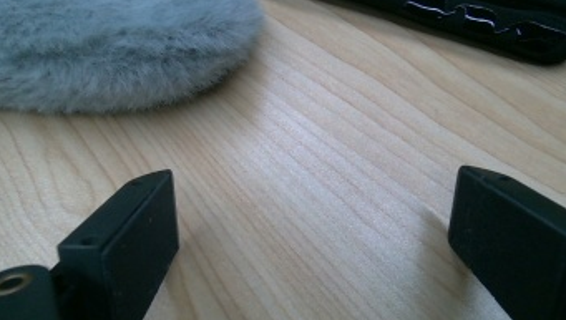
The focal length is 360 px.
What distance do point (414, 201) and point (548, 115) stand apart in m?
0.06

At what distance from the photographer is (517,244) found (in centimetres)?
6.8

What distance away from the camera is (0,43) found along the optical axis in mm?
104

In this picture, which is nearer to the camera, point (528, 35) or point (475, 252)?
point (475, 252)

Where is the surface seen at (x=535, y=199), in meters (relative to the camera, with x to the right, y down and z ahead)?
(0.048, 0.008, 0.069)

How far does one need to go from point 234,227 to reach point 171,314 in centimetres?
2.8

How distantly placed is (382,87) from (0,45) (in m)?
0.12

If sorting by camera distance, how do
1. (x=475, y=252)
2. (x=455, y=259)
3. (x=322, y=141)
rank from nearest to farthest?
(x=475, y=252), (x=455, y=259), (x=322, y=141)

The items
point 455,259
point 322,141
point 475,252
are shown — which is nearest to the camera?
point 475,252

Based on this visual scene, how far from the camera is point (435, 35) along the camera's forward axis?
14.5cm

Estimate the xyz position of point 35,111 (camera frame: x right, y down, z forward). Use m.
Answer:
(-0.088, -0.017, 0.127)

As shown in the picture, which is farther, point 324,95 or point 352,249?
point 324,95

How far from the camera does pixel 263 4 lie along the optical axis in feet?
0.51

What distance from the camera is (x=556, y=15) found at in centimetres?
13.0

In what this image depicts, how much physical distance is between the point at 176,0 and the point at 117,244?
0.259 feet

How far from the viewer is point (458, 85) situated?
0.13 metres

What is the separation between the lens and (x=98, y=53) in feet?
0.34

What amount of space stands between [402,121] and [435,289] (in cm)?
5.5

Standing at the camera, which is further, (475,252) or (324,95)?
(324,95)

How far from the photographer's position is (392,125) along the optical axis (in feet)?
0.41

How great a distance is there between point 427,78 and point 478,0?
0.04 metres

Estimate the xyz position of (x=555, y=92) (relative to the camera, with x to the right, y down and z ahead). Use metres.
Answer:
(0.098, -0.025, 0.130)

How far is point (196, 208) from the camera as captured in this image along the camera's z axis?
11.0 cm
